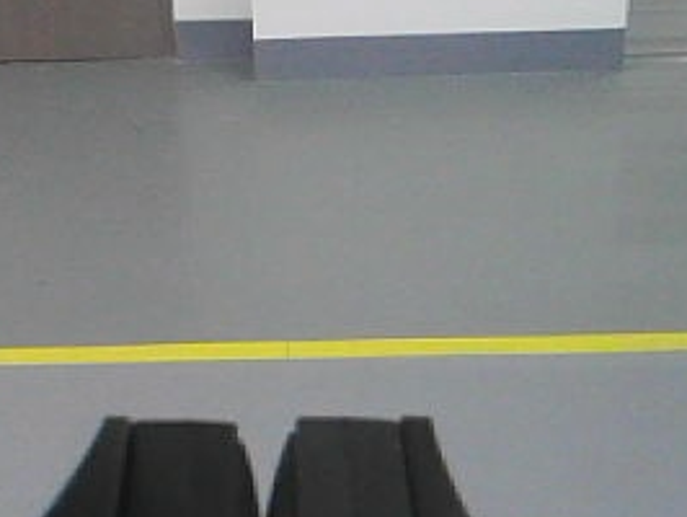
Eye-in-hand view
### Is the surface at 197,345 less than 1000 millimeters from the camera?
No.

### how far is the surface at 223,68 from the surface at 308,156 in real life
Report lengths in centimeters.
72.7 centimeters

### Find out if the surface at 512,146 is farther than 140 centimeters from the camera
Yes.

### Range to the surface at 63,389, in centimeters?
Estimated at 190.1 centimeters.

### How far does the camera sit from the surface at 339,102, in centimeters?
It's roughly 307.8 centimeters from the lens.

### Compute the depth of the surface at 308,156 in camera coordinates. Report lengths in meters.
Depth: 2.766 meters.

